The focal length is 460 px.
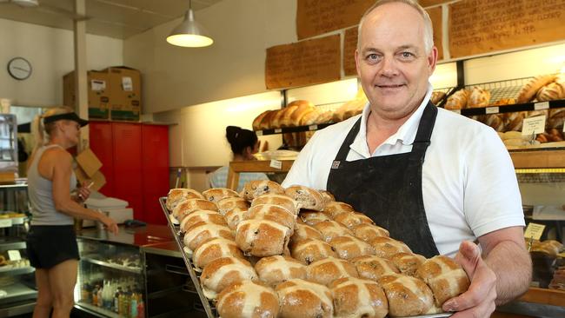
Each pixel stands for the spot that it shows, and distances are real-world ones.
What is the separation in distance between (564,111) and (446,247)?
6.60 feet

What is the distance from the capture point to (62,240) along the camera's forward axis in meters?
3.25

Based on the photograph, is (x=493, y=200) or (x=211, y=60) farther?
(x=211, y=60)

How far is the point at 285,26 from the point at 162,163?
280 centimetres

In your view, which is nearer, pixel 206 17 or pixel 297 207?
pixel 297 207

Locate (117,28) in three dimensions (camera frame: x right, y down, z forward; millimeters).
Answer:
(-2230, -1771, 6254)

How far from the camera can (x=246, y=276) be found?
3.07 feet

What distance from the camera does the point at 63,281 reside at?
10.6 feet

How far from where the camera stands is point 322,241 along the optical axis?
108 centimetres

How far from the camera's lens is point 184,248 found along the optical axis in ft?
3.77

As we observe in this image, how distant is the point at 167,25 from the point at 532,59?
4.42 meters

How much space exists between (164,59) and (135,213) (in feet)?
6.75

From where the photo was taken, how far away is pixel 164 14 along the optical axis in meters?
5.70

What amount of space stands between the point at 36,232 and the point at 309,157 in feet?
8.08

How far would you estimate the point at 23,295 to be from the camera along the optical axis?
4328mm

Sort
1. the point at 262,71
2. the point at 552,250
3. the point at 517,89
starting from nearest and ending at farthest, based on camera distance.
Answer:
1. the point at 552,250
2. the point at 517,89
3. the point at 262,71

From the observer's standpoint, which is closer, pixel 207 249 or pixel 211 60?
pixel 207 249

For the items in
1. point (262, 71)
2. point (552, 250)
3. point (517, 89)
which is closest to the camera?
point (552, 250)

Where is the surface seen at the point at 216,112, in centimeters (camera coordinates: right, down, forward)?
(-81, -57, 569)

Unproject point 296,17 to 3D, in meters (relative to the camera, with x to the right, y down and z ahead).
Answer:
(0.14, -1.37, 4.46)

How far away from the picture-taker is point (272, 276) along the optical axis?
932 mm

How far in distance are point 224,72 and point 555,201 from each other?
382 cm

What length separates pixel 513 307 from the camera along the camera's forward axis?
1.99 metres
